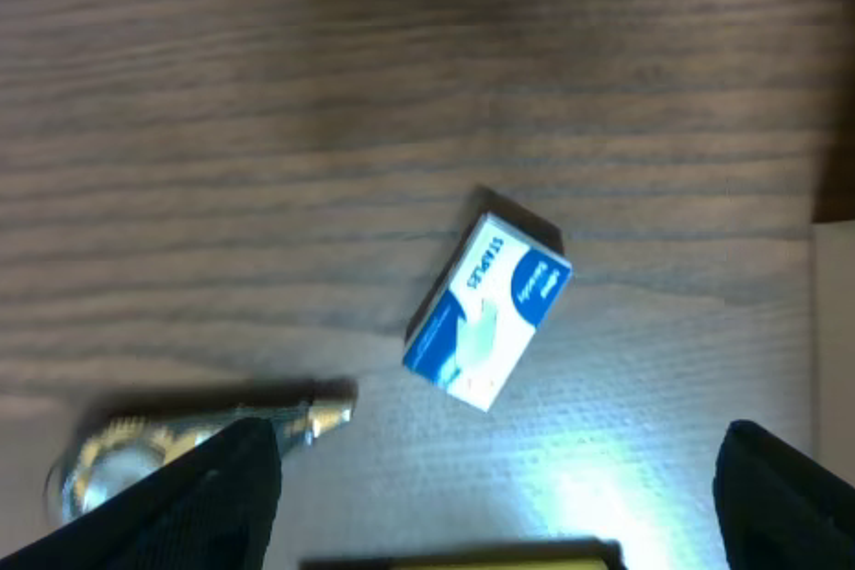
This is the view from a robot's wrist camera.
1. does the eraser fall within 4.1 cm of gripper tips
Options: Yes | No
No
